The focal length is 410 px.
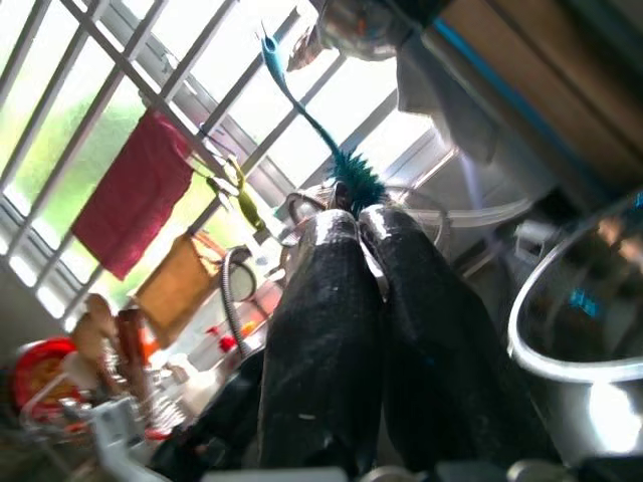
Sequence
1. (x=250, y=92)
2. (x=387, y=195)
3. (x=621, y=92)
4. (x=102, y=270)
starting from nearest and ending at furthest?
(x=621, y=92), (x=387, y=195), (x=250, y=92), (x=102, y=270)

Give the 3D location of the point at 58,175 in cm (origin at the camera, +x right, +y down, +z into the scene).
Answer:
(-58.4, -13.0, 87.6)

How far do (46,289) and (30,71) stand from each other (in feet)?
1.593

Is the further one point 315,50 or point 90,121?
point 90,121

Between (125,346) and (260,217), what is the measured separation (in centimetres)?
42.9

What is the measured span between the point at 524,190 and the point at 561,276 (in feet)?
0.692

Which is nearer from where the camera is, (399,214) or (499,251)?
(399,214)

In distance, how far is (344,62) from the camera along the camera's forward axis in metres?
0.599

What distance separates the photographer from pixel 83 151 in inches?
33.32

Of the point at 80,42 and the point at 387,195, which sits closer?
the point at 387,195

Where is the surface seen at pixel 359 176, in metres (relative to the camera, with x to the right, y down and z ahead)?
(0.041, -0.064, 0.445)

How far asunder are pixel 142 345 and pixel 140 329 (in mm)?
33

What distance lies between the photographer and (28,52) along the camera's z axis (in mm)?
825

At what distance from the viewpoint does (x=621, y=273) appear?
0.674ft

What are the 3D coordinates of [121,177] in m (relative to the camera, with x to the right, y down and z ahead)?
(-0.388, -0.109, 0.766)

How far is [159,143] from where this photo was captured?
711mm

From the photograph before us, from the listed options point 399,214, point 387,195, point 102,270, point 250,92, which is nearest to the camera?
point 399,214

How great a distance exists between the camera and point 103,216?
2.651 ft

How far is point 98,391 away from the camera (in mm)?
738

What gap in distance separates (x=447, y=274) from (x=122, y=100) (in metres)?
0.871

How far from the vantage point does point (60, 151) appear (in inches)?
34.08

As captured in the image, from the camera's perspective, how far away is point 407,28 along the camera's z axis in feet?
1.345

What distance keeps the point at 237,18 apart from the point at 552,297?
653 mm
